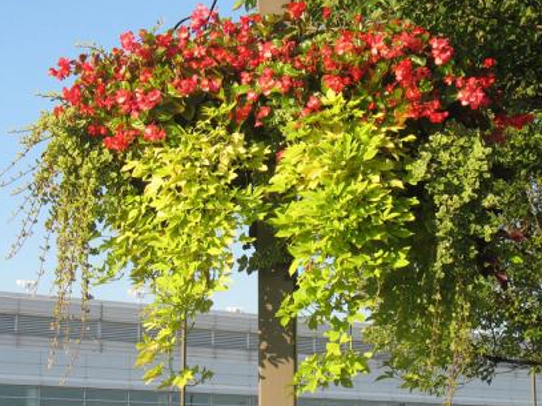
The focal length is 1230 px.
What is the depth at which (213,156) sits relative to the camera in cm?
541

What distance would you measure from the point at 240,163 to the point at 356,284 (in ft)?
2.48

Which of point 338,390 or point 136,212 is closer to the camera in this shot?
point 136,212

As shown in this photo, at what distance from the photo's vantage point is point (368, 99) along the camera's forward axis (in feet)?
17.5

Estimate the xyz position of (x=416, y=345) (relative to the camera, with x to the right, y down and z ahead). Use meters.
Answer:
(0.69, 0.68, 5.84)

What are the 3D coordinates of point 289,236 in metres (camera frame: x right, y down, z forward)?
(0.08, 0.14, 5.29)

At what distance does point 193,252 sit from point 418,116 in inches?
45.5

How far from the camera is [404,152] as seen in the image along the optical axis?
5398mm

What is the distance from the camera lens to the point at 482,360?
79.1 ft

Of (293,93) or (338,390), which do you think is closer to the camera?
(293,93)

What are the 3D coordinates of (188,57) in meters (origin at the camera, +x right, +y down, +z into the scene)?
(-0.38, -0.66, 5.63)

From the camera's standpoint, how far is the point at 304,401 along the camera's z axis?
2214 inches

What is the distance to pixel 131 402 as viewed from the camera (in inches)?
2084

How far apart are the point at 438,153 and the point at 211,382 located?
50151 millimetres

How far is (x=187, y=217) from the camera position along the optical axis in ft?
18.0

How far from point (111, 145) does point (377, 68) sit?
126 centimetres

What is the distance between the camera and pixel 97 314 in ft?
179

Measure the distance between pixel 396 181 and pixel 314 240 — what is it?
42 cm

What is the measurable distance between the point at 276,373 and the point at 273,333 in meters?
0.18

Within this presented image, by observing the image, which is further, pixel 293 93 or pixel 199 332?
pixel 199 332

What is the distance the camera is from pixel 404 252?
17.4 ft
